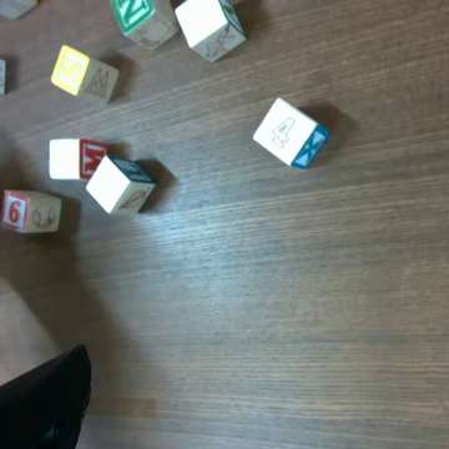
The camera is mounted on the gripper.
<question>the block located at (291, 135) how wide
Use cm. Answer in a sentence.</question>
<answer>Measured across, the block located at (291, 135) comes to 3.8cm.</answer>
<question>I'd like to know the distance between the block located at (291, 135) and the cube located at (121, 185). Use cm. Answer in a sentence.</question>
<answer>Going straight from the block located at (291, 135) to the cube located at (121, 185) covers 12.9cm.</answer>
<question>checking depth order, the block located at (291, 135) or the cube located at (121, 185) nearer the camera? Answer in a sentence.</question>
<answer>Between the block located at (291, 135) and the cube located at (121, 185), the one closer to the camera is the block.</answer>
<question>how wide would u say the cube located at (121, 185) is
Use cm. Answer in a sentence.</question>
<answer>The width of the cube located at (121, 185) is 4.0cm.</answer>
